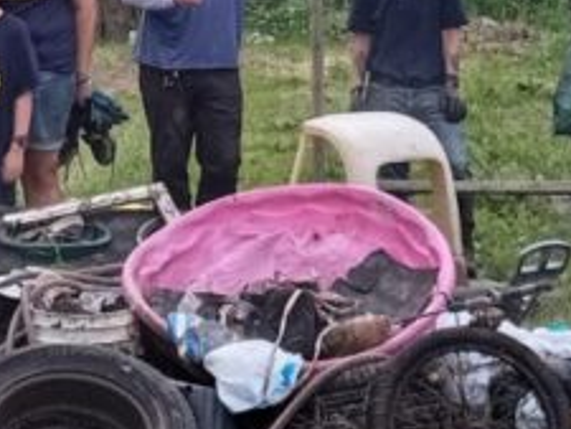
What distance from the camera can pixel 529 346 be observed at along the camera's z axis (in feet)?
19.1

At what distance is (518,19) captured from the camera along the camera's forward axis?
2163cm

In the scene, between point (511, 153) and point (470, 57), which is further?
point (470, 57)

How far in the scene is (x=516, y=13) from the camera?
22090 mm

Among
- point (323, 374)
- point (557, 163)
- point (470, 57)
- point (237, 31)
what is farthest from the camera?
point (470, 57)

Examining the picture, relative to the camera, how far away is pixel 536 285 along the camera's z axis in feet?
21.3

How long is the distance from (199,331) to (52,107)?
7.76ft

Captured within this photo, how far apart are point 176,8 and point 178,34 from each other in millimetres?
132

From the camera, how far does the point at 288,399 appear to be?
5.65 meters

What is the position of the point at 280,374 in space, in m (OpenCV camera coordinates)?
(-0.01, 0.42, 5.62)

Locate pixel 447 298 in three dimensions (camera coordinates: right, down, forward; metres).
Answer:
(0.46, 0.24, 6.18)

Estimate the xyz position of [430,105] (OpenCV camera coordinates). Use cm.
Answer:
(59, -45, 881)

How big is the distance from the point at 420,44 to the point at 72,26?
5.06 feet

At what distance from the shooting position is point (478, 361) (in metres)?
5.73

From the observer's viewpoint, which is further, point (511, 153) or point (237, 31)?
point (511, 153)

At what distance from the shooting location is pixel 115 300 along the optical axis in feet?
20.4

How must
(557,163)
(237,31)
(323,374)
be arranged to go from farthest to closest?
(557,163) → (237,31) → (323,374)

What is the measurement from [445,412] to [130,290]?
3.35 feet

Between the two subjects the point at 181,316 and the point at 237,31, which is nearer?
the point at 181,316

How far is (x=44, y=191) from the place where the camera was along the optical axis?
324 inches

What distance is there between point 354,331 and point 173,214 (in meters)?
1.38

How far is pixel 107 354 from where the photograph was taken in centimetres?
551

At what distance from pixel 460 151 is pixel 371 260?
2423 mm
